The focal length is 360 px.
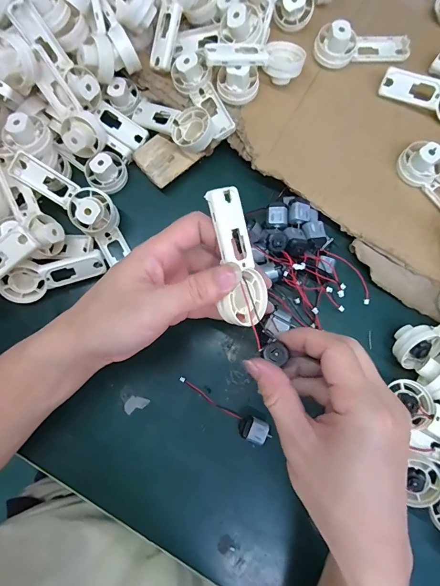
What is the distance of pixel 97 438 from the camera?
31.9cm

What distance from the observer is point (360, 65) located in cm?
35.8

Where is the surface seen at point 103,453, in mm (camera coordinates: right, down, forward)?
(-104, 143, 319)

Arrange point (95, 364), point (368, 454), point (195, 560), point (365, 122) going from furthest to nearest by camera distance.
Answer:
point (365, 122) > point (195, 560) > point (95, 364) > point (368, 454)

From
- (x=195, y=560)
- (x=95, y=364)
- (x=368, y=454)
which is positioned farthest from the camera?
(x=195, y=560)

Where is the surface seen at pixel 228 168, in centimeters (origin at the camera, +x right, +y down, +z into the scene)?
(0.8, -12.2, 35.2)

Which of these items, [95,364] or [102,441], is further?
[102,441]

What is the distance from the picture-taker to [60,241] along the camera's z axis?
32.8cm

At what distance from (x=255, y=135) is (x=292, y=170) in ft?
0.166

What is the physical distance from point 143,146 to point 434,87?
28.0 cm

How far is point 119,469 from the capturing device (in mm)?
319

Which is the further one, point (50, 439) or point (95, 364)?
point (50, 439)

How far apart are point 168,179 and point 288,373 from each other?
220 mm

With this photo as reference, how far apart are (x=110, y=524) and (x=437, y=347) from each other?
13.28 inches

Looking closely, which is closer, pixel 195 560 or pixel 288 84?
pixel 195 560

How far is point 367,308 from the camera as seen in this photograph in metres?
0.336

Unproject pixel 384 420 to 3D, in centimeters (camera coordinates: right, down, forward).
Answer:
(8.7, 6.8, 18.9)

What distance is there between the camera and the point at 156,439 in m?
0.324

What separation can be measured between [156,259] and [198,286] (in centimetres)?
3.4

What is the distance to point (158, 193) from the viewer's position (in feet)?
1.169

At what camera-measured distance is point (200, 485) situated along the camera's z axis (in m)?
0.318

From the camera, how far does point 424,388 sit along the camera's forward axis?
0.977 feet

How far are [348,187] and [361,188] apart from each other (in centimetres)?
1.2
